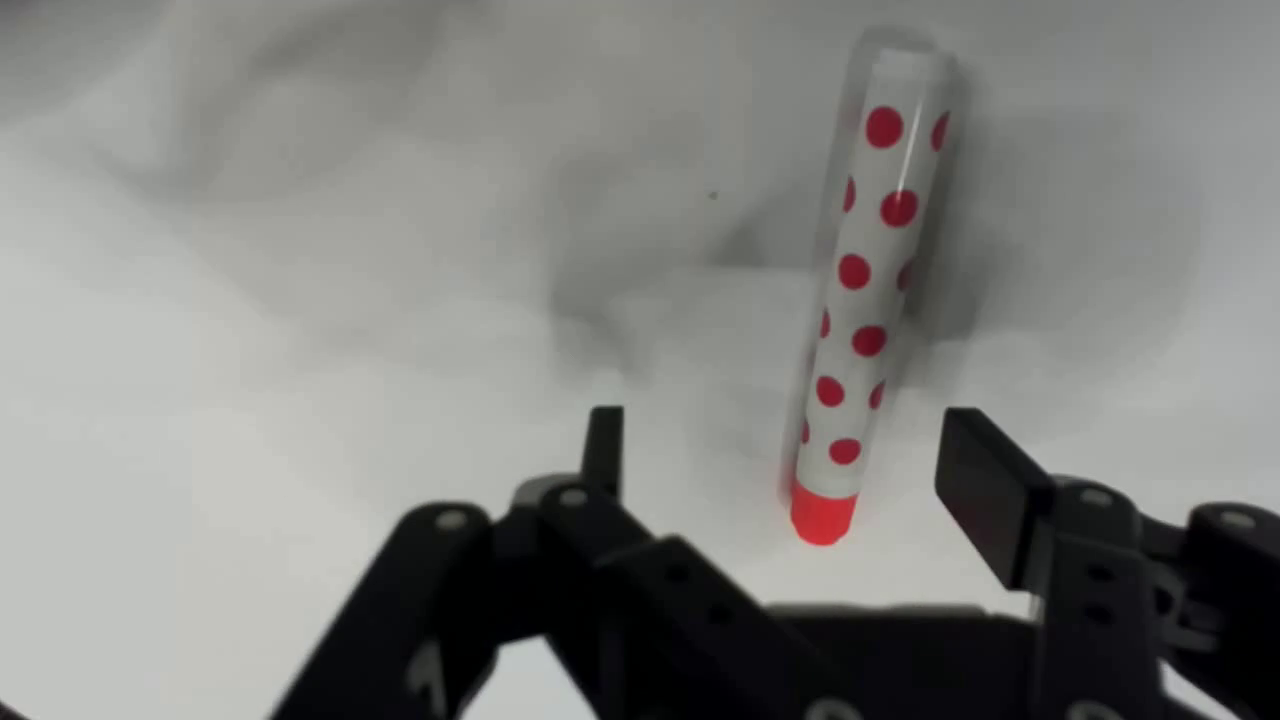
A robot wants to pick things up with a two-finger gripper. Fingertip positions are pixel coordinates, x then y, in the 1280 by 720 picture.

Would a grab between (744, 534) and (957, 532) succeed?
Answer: No

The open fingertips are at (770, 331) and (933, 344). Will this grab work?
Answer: Yes

